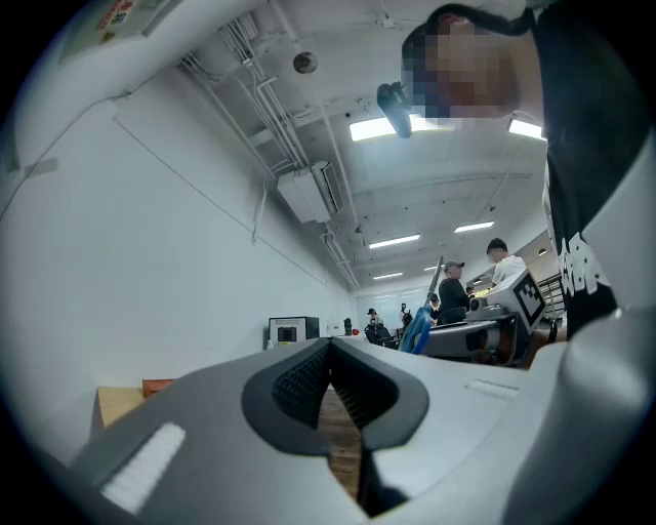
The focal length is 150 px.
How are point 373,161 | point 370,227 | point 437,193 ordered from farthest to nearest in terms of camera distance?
point 370,227
point 437,193
point 373,161

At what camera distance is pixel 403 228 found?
4.315 meters

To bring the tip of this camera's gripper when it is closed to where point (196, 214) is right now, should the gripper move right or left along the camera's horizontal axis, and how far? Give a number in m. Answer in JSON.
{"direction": "left", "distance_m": 1.037}

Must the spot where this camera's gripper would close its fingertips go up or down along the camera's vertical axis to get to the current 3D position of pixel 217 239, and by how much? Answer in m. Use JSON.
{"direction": "up", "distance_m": 0.243}

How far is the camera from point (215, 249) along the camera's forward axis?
1.126 metres

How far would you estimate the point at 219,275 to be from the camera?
112.9 centimetres

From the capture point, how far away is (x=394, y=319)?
17.380 feet

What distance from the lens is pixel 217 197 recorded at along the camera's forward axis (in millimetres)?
1188

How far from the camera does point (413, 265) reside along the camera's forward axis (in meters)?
6.512

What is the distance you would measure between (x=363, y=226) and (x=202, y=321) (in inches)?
157.99

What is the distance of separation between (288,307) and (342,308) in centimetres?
368.1

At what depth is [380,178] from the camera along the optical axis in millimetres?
2631

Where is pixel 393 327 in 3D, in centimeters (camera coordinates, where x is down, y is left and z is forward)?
(243.1, -237.4, 519.7)

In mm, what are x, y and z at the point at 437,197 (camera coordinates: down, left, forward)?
(-1568, -2656, 3176)

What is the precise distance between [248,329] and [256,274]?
58.2cm

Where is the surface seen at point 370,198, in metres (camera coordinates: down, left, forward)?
(-1.382, -0.923, 3.192)

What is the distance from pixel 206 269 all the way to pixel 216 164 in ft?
3.368

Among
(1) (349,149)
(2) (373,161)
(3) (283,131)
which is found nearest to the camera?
(3) (283,131)

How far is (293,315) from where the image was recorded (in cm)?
216.9

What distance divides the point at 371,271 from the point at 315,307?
4.427 meters

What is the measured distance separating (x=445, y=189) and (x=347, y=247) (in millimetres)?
3296

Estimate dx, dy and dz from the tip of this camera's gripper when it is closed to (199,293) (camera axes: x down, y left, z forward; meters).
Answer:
(0.180, 0.937, 0.807)

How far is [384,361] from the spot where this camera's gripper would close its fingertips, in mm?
45

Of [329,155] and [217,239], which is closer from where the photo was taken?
[217,239]

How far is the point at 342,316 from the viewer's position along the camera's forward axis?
16.662 feet

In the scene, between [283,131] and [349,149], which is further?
[349,149]

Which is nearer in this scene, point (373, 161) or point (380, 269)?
point (373, 161)
